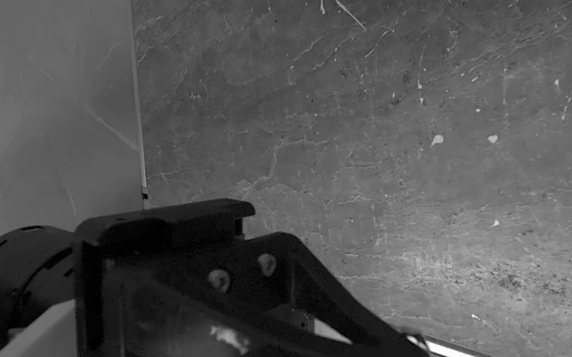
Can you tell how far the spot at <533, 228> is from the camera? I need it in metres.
0.341
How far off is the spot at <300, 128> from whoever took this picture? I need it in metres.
0.501
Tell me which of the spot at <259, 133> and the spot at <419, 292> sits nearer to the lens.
spot at <419, 292>
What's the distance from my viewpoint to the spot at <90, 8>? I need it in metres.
0.723
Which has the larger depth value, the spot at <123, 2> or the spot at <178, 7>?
spot at <123, 2>
